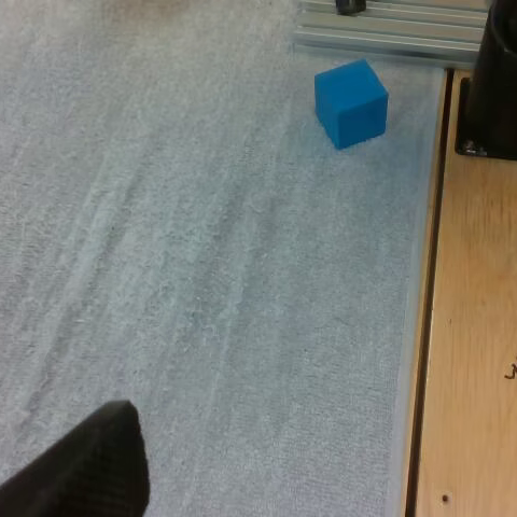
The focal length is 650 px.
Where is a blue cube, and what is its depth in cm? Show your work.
Location: (351, 94)
Endpoints: (339, 67), (364, 139)
Apparent size = √((364 − 339)² + (139 − 67)²) = 76 px
Actual size ≈ 5.5 cm
Depth = focal length × actual size / apparent size = 650 × 5.5 / 76 = 47.0 cm
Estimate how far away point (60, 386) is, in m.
0.401
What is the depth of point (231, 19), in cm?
57.0
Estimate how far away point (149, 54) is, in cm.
55.0
